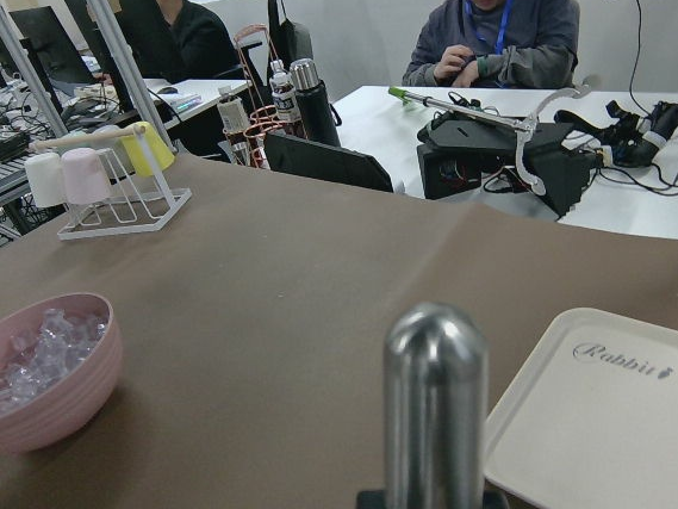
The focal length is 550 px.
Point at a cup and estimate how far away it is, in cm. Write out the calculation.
Pixel: (86, 180)
Edges: (78, 148), (90, 202)
Size in pixels = sqrt((90 - 78)^2 + (202 - 148)^2) = 55 px
True size: about 9.6 cm
Distance = focal length * true size / size in pixels = 550 * 9.6 / 55 = 96.0 cm
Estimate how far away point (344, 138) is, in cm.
146.5
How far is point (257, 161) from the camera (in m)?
1.285
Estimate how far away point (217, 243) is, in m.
0.902
